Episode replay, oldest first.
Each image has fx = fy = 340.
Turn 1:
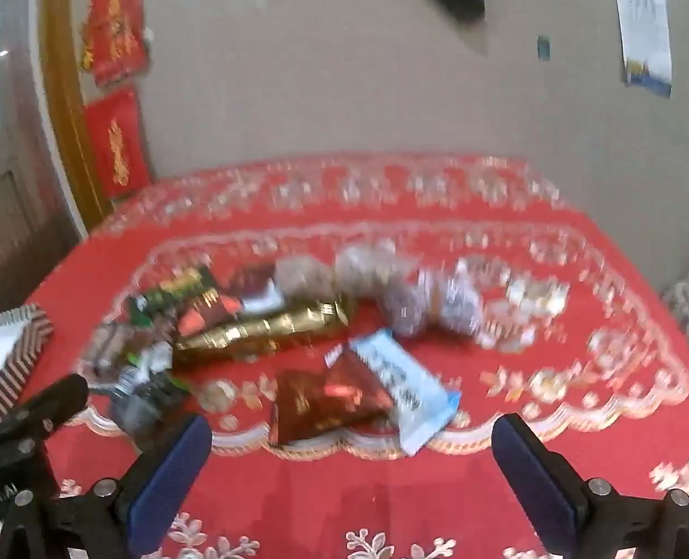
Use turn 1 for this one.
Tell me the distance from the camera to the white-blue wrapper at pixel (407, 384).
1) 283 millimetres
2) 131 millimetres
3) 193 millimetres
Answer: 3) 193 millimetres
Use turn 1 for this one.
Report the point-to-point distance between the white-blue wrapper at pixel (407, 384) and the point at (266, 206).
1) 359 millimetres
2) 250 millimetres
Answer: 1) 359 millimetres
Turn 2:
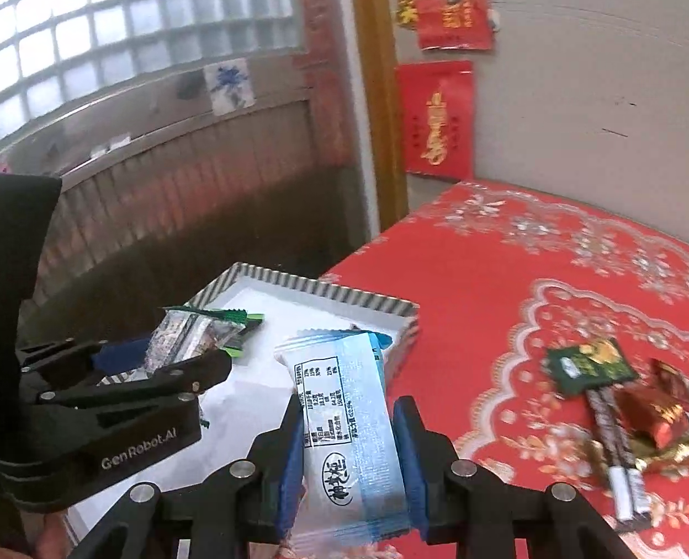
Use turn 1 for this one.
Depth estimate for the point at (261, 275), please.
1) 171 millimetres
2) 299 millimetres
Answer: 2) 299 millimetres
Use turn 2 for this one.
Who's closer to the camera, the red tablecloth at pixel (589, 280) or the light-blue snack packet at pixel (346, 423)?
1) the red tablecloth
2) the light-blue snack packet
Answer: 2) the light-blue snack packet
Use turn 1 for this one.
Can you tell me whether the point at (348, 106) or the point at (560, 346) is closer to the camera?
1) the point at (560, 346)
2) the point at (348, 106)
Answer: 1) the point at (560, 346)
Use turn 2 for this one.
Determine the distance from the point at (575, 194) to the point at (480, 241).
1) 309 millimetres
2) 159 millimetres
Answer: 1) 309 millimetres
